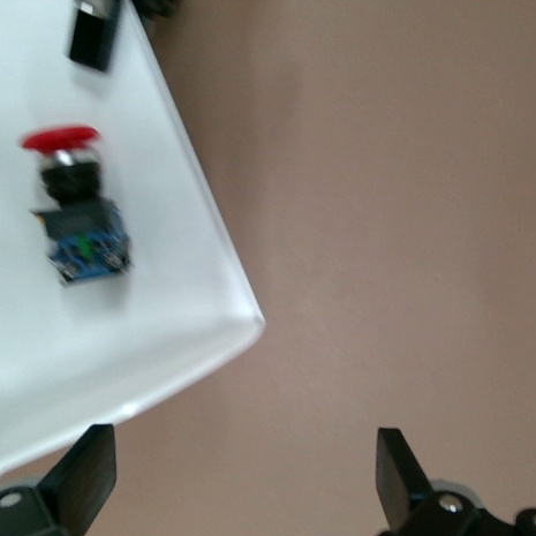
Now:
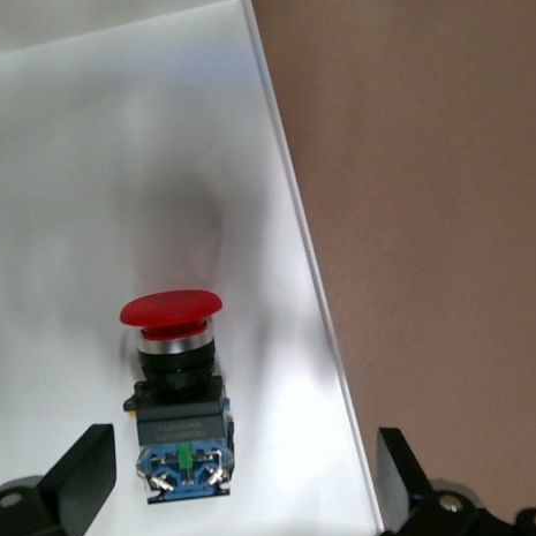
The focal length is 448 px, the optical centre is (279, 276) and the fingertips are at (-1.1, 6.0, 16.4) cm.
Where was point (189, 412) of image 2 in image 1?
[81, 210]
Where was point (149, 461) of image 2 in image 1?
[57, 253]
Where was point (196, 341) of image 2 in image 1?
[82, 158]
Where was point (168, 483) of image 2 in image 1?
[75, 270]
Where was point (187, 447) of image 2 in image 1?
[85, 240]
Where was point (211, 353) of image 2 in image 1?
[95, 168]
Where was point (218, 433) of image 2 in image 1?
[107, 226]
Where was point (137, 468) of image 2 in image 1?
[49, 259]
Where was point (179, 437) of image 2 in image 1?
[77, 231]
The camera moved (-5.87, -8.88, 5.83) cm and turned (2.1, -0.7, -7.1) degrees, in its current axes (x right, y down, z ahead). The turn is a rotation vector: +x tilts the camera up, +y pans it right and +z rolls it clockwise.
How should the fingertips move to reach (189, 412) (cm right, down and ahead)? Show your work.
In image 1: (81, 210)
Lens distortion: small
Corrected for the turn = (81, 210) rotated by (-2.1, 0.7, 7.1) degrees = (97, 204)
Shift in y = 204 - 412 = -208 px
Pixels from centre = 204 - 276 = -72 px
Depth = (focal length · move down - pixels from centre · move ahead) / shift = (448 · (-8.88) - (-72) · 5.83) / (-208) = (-3978.24 - (-419.76)) / (-208) = -3558.48 / (-208) = 17.1 cm
Right of the camera = (x - centre x) · depth / focal length = (189 - 279) · 17.1 / 448 = -3.4 cm
Down from the camera = (y - centre y) · depth / focal length = (412 - 276) · 17.1 / 448 = 5.2 cm
Offset = (right, down, depth) - fingertips = (-3.4, 5.2, 17.1) - (-1.1, 6.0, 16.4) = (-2.3, -0.8, 0.7) cm
Between the fingers? maybe
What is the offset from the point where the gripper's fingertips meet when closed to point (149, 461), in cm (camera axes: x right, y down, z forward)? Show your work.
In image 1: (57, 253)
Lens distortion: small
Corrected for the turn = (57, 253) rotated by (-2.1, 0.7, 7.1) degrees = (68, 243)
Shift in y = 243 - 461 = -218 px
Pixels from centre = 243 - 276 = -33 px
Depth = (focal length · move down - pixels from centre · move ahead) / shift = (448 · (-8.88) - (-33) · 5.83) / (-218) = (-3978.24 - (-192.39)) / (-218) = -3785.85 / (-218) = 17.4 cm
Right of the camera = (x - centre x) · depth / focal length = (149 - 279) · 17.4 / 448 = -5.0 cm
Down from the camera = (y - centre y) · depth / focal length = (461 - 276) · 17.4 / 448 = 7.2 cm
Offset = (right, down, depth) - fingertips = (-5.0, 7.2, 17.4) - (-1.1, 6.0, 16.4) = (-3.9, 1.2, 1.0) cm
Between the fingers? maybe
